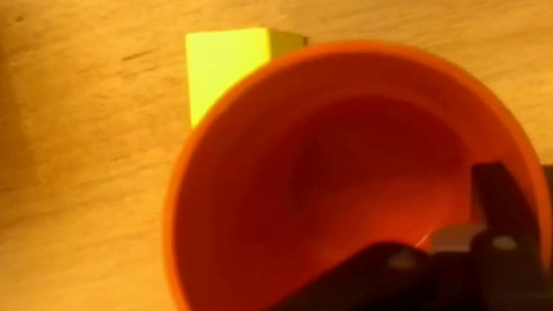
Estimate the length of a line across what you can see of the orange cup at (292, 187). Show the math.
Actual size ≈ 8.0 cm
Endpoints: (165, 220), (521, 130)
Size in the image = √((521 - 165)² + (220 - 130)²) = 367 px
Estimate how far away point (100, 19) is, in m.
0.267
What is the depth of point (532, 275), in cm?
11.4
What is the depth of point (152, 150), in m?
0.267
